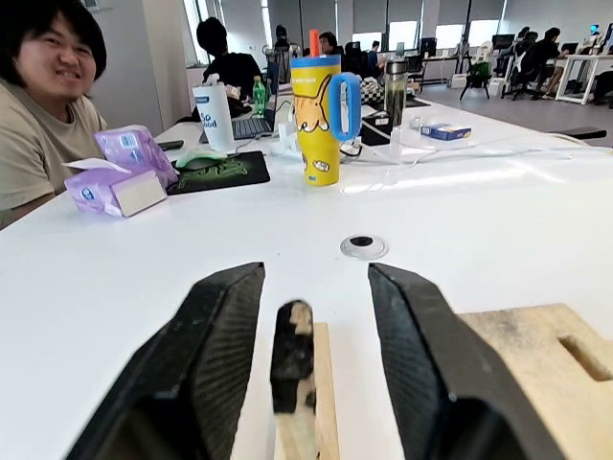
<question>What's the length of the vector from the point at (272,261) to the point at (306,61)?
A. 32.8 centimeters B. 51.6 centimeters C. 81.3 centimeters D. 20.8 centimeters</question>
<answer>A.</answer>
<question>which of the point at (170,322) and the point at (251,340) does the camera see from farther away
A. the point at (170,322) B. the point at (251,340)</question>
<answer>B.</answer>
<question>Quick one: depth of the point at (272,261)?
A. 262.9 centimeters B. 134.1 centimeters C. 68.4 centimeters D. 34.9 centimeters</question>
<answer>D.</answer>
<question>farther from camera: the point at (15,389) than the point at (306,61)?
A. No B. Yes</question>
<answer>A.</answer>
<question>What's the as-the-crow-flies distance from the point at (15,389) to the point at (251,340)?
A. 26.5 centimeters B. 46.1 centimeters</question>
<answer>A.</answer>
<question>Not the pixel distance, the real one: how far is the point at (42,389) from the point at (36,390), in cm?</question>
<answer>0.5 centimeters</answer>
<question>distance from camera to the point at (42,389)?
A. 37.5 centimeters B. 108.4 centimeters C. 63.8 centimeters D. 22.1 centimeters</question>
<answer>D.</answer>
